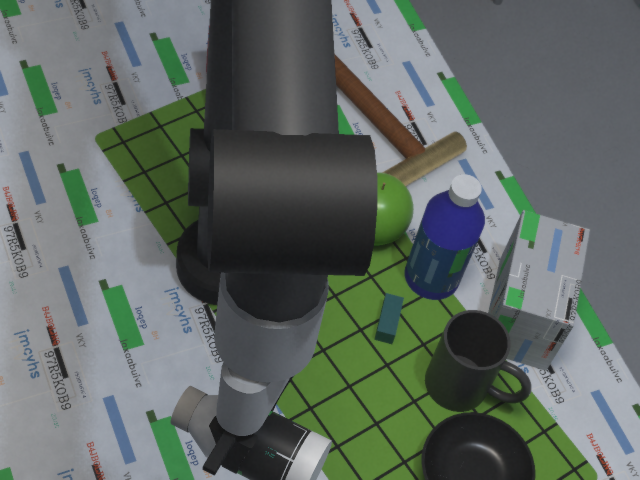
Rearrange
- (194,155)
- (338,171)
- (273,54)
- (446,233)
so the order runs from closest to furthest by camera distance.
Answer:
(338,171), (273,54), (194,155), (446,233)

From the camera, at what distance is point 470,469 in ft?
3.806

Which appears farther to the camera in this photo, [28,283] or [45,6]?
[45,6]

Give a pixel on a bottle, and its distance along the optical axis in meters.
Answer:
(273, 446), 0.792 meters

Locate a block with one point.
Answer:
(389, 318)

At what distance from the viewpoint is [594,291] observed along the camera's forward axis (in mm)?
2227

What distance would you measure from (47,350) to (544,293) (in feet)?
1.638

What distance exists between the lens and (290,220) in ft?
1.882

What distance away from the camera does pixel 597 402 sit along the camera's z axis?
4.017 ft

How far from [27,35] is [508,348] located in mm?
687

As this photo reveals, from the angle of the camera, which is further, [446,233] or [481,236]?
[481,236]

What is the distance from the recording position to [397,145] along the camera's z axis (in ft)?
4.462

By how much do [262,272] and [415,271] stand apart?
0.659 meters

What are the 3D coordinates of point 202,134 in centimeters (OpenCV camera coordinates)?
(-10.8, -9.7, 108.4)

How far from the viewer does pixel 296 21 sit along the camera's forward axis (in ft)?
2.060

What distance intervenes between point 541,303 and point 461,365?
11.0cm

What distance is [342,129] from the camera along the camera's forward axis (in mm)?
1383

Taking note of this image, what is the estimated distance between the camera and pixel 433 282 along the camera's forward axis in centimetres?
124.0

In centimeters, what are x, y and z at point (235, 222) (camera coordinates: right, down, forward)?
(-4.1, -0.8, 57.1)
